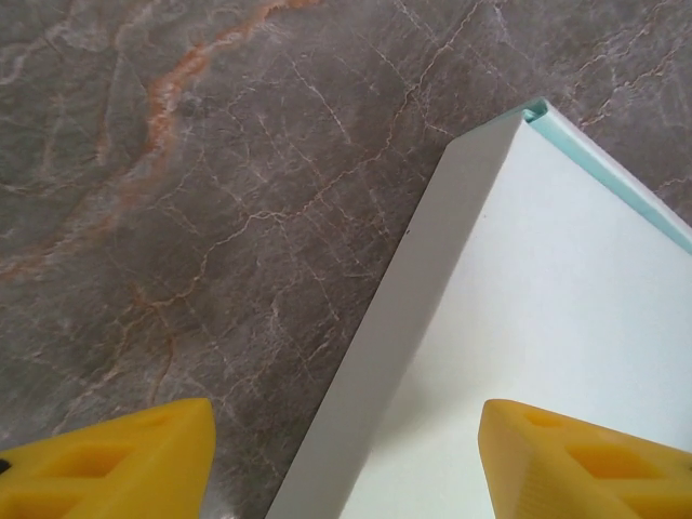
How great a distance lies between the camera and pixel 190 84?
0.395 feet

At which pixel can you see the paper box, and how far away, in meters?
[540,281], 0.125 meters

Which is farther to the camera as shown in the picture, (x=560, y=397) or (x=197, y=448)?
(x=560, y=397)

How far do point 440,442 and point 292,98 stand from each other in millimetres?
109

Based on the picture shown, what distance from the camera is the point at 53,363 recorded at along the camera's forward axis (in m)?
0.110

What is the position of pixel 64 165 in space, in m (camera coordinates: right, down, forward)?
(-0.072, -0.025, 0.110)

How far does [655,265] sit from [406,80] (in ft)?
0.350

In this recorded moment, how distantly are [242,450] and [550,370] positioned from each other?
9.6 centimetres

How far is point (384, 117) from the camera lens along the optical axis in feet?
0.467

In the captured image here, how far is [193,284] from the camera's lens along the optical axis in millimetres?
122

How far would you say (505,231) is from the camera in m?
0.117

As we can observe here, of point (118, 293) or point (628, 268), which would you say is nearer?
point (118, 293)

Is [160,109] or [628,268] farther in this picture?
[628,268]

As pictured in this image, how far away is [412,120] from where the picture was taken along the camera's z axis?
146mm

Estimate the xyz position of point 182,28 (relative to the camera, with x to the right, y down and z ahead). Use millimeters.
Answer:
(-45, -66, 119)

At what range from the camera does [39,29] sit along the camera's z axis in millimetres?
107

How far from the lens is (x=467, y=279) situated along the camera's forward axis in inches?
4.49

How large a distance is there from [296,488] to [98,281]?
8.0 centimetres
